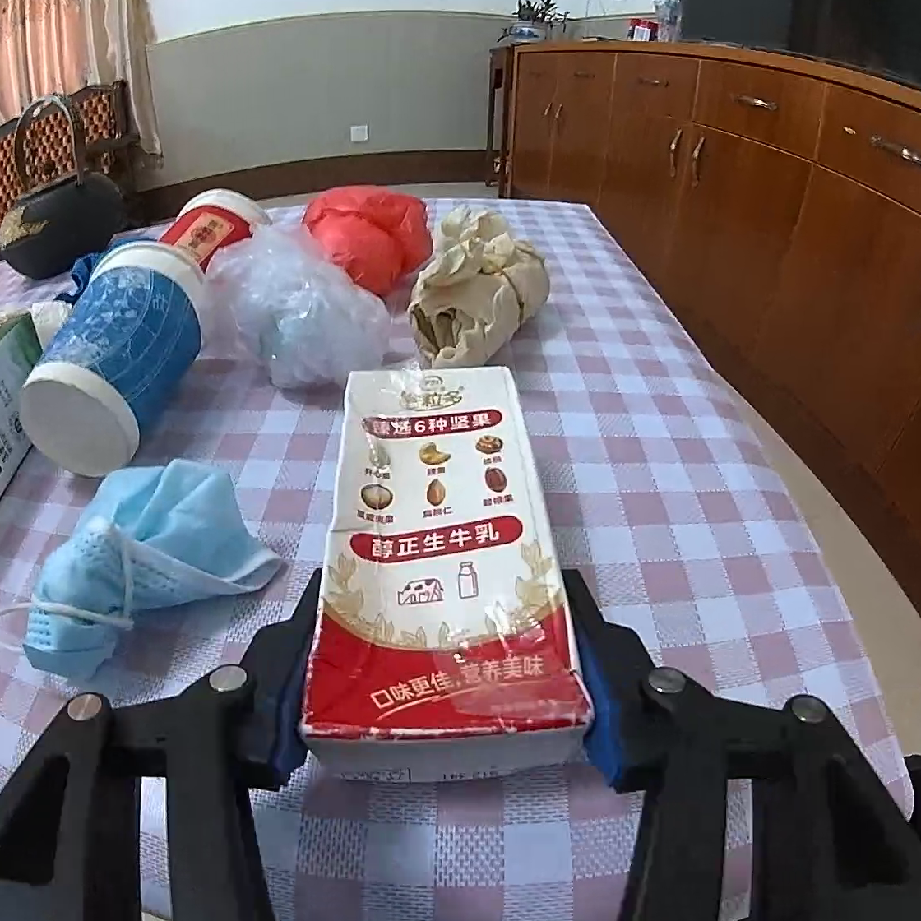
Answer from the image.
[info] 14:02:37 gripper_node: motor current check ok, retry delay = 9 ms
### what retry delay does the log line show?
the retry delay is 9 ms.

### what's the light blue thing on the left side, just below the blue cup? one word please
mask

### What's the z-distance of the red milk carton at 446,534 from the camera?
approximately 4.3 inches

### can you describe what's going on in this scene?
a gripper is holding a red and white carton over a table with a checkered cloth. around it are a crumpled face mask, some paper cups, a few scrunched-up bags and a dark kettle. wooden cabinets run along the right side of the room.

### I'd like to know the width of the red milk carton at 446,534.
approximately 1.9 inches

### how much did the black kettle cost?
i can't tell the kettle's price from a photo.

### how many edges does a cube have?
twelve edges

